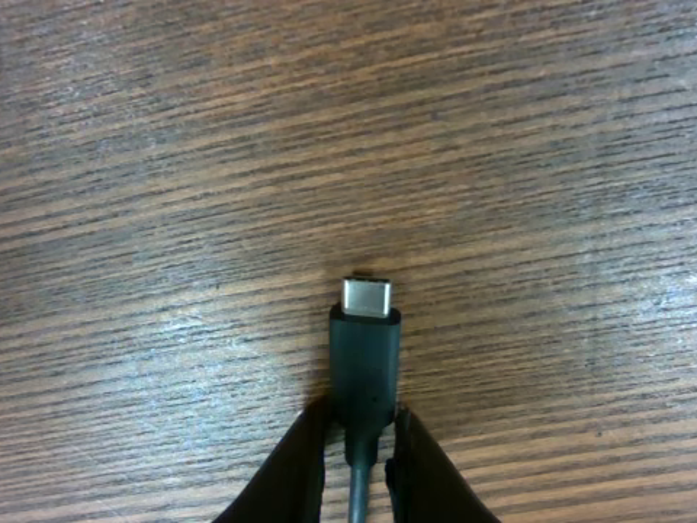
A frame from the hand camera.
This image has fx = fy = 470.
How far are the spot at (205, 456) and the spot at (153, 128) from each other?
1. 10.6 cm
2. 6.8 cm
2. 6.8 cm
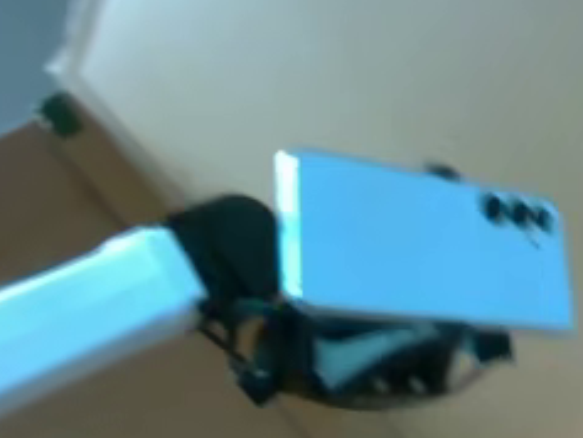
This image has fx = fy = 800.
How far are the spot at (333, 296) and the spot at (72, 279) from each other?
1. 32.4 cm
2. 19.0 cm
2. 19.0 cm
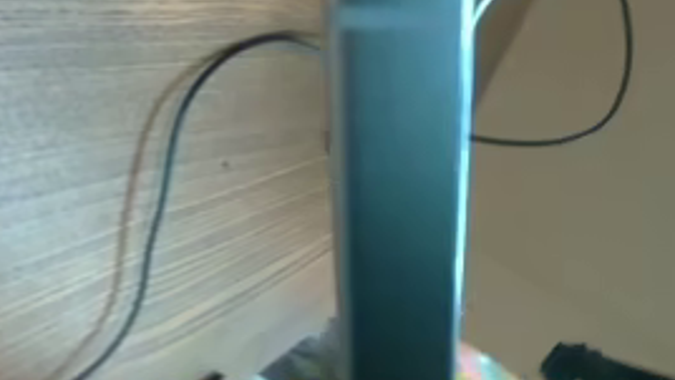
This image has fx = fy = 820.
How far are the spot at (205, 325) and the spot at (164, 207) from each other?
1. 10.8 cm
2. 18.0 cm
2. 18.0 cm
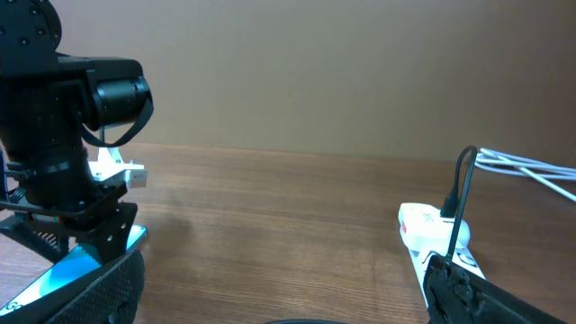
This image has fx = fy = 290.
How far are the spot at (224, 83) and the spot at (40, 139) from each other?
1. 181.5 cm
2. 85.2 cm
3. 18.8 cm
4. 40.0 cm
4. 40.0 cm
